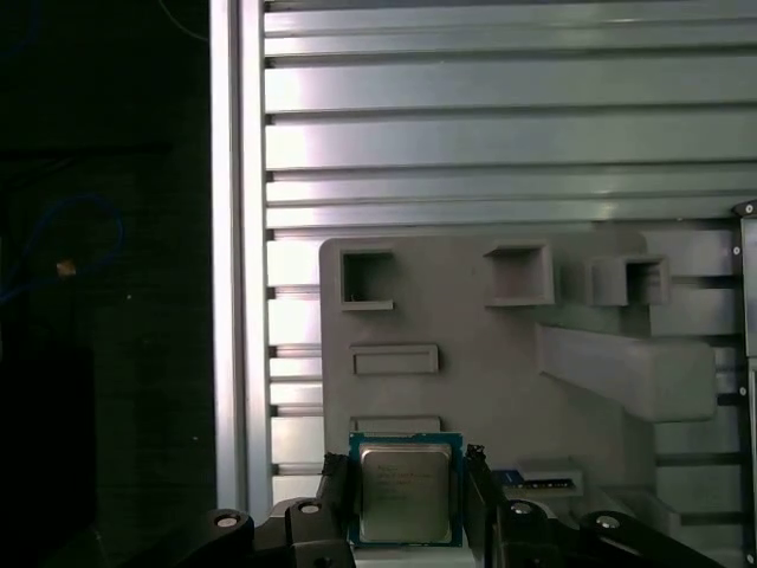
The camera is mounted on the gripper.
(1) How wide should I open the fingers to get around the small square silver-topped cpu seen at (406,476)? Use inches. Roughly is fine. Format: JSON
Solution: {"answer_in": 1}
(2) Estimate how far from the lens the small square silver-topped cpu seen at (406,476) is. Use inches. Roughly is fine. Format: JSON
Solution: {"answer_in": 6}
